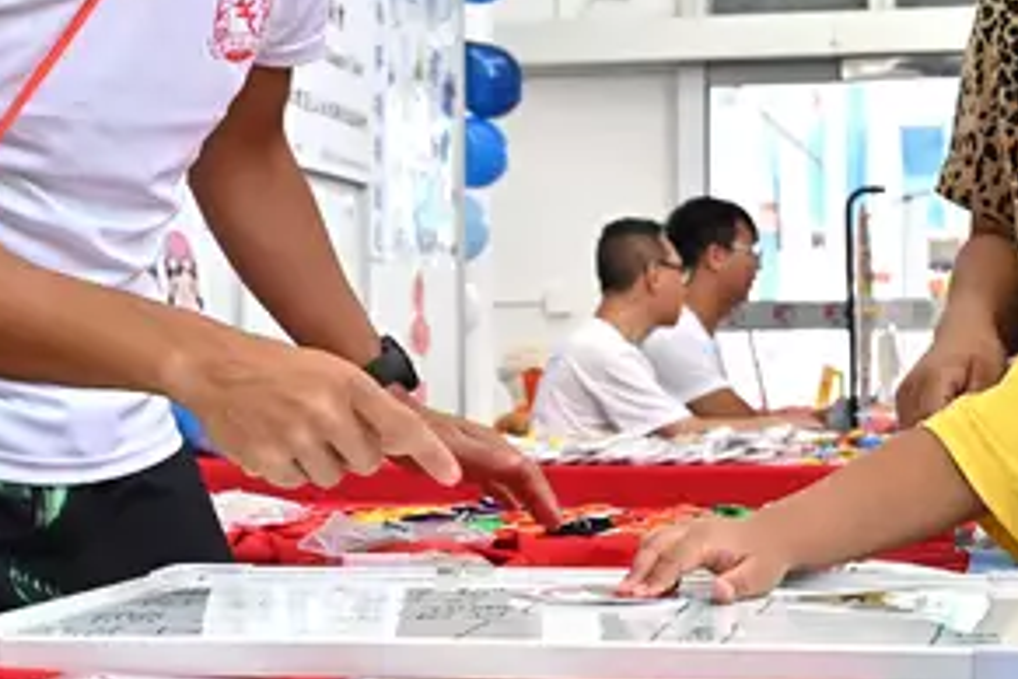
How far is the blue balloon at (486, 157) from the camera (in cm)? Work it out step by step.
Endpoints: (485, 119), (485, 188)
Physical span ≈ 20.8 cm
Span in the image = 188 − 119 = 69 px
Focal length ≈ 2090 px
Distance from the camera = focal length × physical span ÷ span in the image = 2090 × 20.8 ÷ 69 = 630.0 cm
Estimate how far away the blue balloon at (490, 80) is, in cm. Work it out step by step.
Endpoints: (490, 42), (490, 119)
Physical span ≈ 23.1 cm
Span in the image = 119 − 42 = 77 px
Distance from the camera = focal length × physical span ÷ span in the image = 2090 × 23.1 ÷ 77 = 627.0 cm
